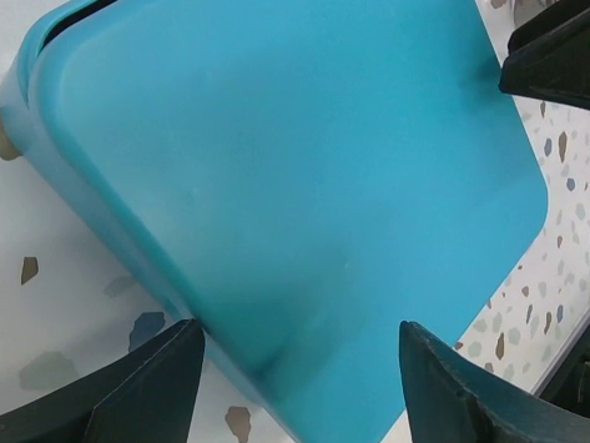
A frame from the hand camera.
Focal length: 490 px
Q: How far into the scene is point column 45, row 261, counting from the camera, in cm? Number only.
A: 18.1
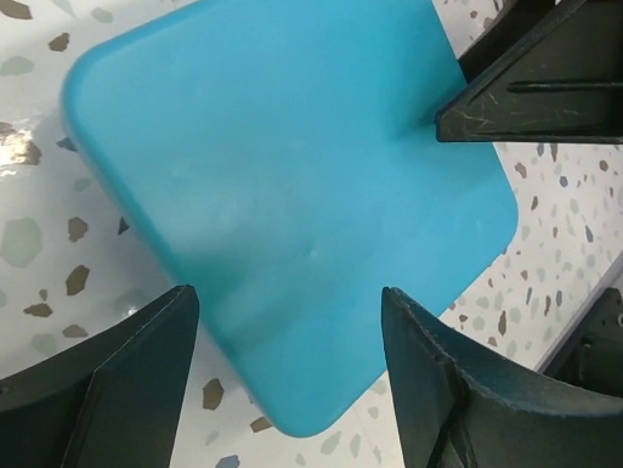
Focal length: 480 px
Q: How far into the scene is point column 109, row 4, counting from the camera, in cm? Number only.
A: 21.9
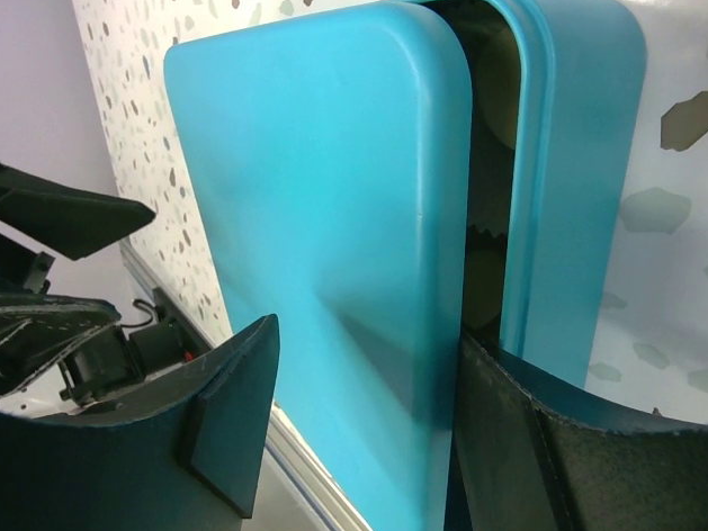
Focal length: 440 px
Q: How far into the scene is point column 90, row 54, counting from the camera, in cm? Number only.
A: 59.2
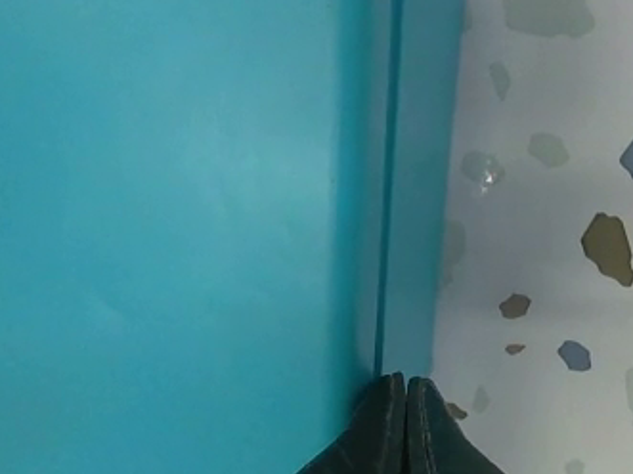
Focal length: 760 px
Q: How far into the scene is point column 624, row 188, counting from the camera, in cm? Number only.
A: 17.1
